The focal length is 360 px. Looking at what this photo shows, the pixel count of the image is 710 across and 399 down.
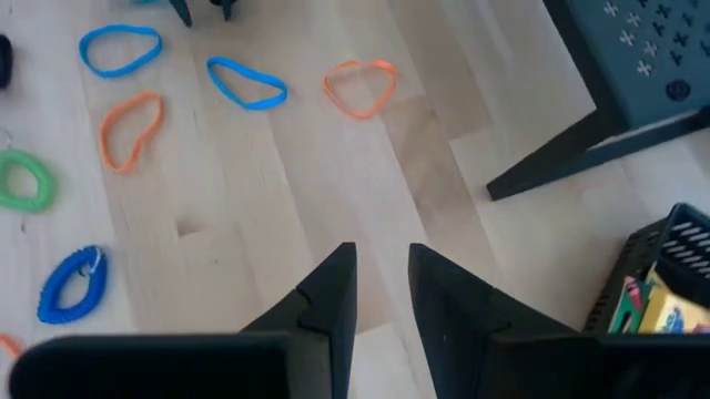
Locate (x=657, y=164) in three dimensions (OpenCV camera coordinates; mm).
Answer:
(270, -30, 318)

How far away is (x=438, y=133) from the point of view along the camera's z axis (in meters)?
0.314

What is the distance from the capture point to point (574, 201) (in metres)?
0.307

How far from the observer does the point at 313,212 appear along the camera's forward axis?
0.961 feet

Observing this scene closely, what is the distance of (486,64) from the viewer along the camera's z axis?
331mm

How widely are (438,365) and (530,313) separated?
0.090 ft

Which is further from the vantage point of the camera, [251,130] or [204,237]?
[251,130]

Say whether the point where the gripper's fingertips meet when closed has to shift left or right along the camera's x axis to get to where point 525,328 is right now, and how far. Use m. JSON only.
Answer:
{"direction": "right", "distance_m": 0.018}

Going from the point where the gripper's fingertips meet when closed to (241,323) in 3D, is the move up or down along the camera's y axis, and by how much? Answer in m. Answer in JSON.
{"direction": "down", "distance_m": 0.076}

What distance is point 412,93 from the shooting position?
0.321 m

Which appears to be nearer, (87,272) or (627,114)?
(627,114)

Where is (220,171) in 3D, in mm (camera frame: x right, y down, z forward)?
(-110, -22, 296)

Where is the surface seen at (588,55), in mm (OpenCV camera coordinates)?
(107, -65, 164)

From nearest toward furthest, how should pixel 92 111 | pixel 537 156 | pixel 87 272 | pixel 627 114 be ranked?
1. pixel 627 114
2. pixel 537 156
3. pixel 87 272
4. pixel 92 111

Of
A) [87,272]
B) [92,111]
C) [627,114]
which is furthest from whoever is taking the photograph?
[92,111]

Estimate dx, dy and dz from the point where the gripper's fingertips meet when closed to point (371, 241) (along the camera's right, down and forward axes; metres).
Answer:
(0.003, 0.016, 0.181)

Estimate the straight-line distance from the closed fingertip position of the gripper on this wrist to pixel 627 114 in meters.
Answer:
0.130

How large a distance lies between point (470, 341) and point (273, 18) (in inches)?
13.36

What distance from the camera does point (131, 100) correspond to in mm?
304

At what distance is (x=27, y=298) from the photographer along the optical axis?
10.52 inches

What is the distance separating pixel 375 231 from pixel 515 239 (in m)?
0.116

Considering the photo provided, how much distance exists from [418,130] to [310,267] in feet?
0.487

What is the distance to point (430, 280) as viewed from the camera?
8.5cm

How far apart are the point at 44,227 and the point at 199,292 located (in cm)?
13.2

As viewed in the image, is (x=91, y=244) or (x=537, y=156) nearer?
(x=537, y=156)

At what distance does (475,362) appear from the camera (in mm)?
64

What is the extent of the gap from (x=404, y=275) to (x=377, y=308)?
0.033 m
